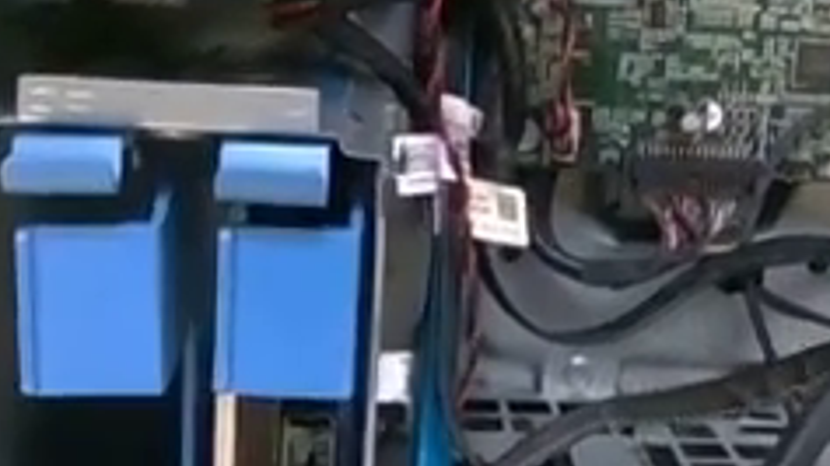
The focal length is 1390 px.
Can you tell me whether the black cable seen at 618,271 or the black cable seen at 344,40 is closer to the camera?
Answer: The black cable seen at 344,40.
